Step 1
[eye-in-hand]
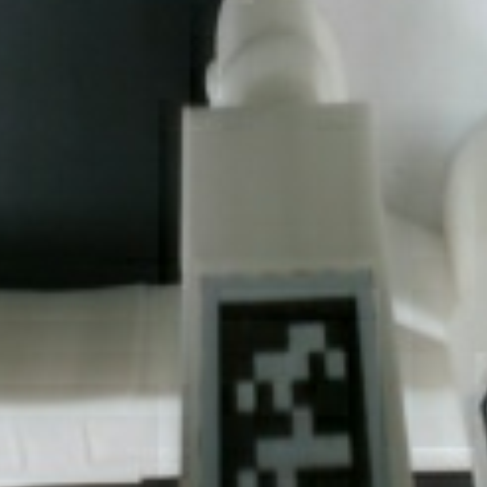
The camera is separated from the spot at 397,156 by 186mm.
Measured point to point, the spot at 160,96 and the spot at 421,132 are 77mm apart.
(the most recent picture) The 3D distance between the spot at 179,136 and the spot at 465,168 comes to 83mm.
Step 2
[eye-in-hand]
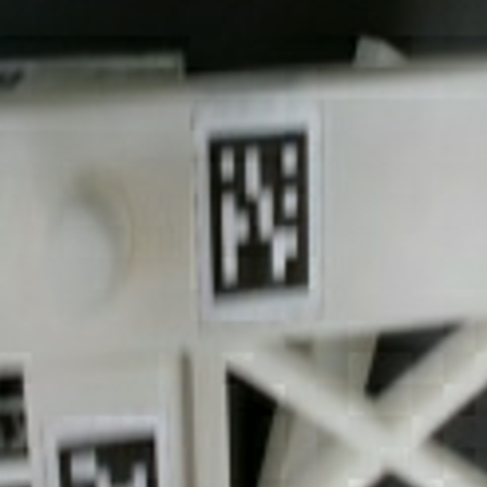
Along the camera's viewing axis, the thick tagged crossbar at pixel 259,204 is 125mm out.
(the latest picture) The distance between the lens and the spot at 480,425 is 243mm.
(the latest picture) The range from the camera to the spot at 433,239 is 129mm.
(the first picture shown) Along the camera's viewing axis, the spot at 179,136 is 189mm out.
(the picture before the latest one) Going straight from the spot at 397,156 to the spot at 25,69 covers 109mm.
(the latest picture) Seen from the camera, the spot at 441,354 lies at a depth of 150mm.
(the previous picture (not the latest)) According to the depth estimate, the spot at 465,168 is 180mm from the camera.
